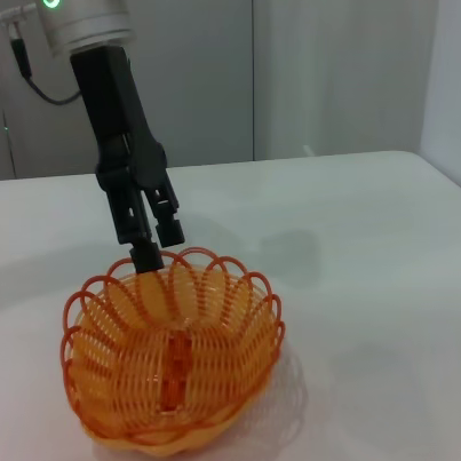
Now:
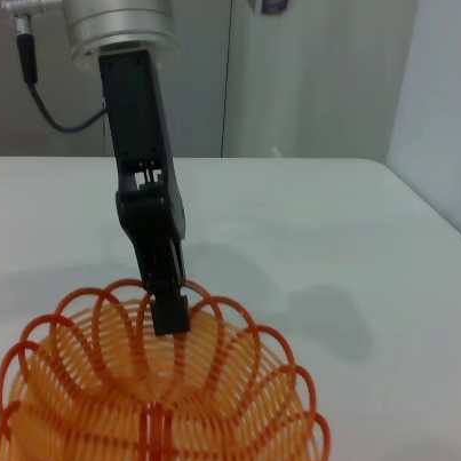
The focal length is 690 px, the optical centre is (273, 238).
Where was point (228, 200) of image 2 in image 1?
[261, 204]
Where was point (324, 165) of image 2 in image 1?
[355, 161]
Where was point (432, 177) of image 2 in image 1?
out of view
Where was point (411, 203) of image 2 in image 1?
[446, 192]
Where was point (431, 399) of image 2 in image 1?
out of view
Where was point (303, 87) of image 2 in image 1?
[330, 85]
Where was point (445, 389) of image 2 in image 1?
out of view
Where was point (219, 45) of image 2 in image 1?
[244, 50]
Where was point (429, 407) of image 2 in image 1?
out of view
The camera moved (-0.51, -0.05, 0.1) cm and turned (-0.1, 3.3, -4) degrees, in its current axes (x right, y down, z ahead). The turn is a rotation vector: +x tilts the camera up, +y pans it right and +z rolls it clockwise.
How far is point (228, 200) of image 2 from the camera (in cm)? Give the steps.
Match in image 1: (261, 204)
Lens distortion: small
With the camera's turn undone = (261, 204) rotated by (0.1, -3.3, 4) degrees = (224, 201)
Disparity in x = 224 - 228 = -4 px, too small to triangulate
Estimated depth ≈ 74.2 cm
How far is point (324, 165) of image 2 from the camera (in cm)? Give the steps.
Match in image 1: (355, 161)
Lens distortion: small
With the camera's turn undone = (355, 161) rotated by (0.1, -3.3, 4) degrees = (320, 165)
Disparity in x = 320 - 324 = -4 px, too small to triangulate
Estimated depth ≈ 87.8 cm
